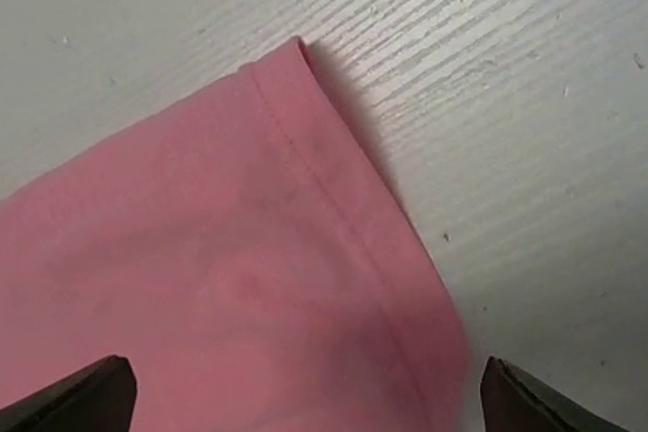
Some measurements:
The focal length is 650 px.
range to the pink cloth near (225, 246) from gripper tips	9.9 cm
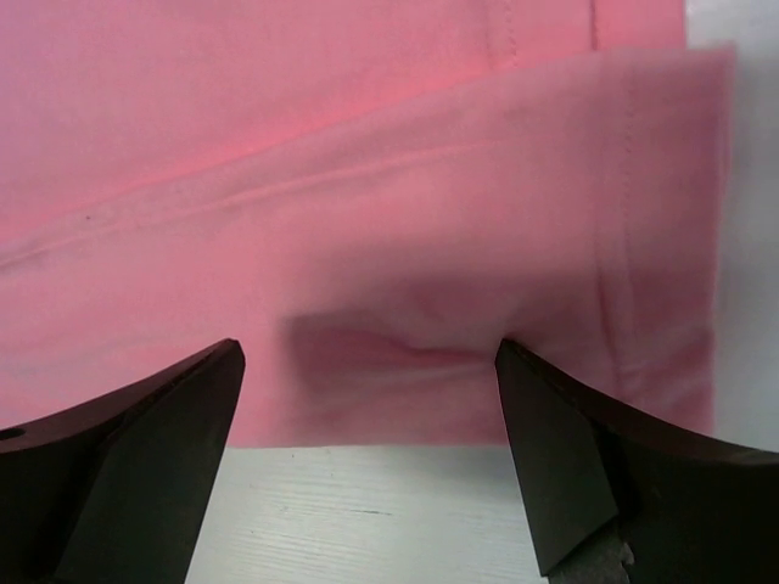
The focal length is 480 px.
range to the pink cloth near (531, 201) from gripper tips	6.5 cm
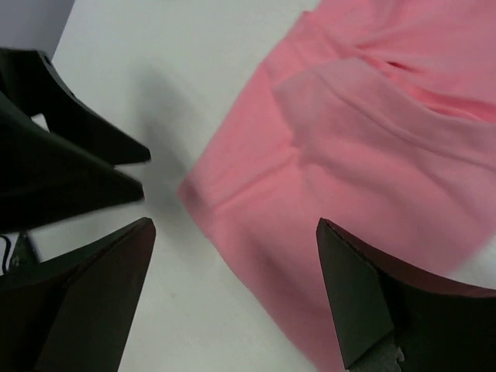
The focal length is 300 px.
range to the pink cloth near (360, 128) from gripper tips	12.9 cm
